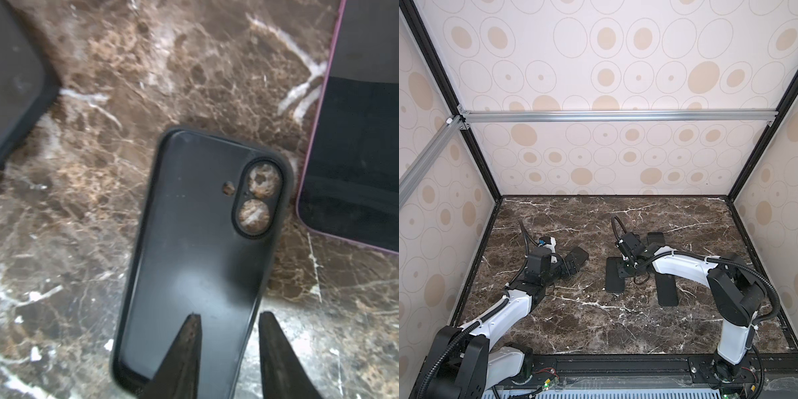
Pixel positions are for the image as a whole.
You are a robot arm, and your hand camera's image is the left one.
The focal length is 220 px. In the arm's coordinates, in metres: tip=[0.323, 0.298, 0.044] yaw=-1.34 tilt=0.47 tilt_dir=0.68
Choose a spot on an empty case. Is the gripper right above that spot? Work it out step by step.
Empty case: pixel (194, 242)
Going straight down, the gripper lands at: (240, 292)
Gap right in the image ~ -0.026 m
Gap up in the image ~ 0.026 m
Image right, in the arm's axes = (cos(yaw), sin(yaw)) = (cos(-1.34), sin(-1.34)) = (0.229, -0.973)
Image up, in the arm's axes = (-sin(yaw), cos(yaw)) = (0.973, 0.229)
Move = gap right * image right + gap up * image up = -0.026 * (0.229, -0.973) + 0.026 * (0.973, 0.229) = (0.019, 0.031) m
Goal = tip + move = (0.323, 0.298) + (0.019, 0.031) = (0.342, 0.329) m
Distance to move = sqrt(0.019**2 + 0.031**2) = 0.036 m
Lined up (within 0.02 m)? 0.036 >= 0.02, so no
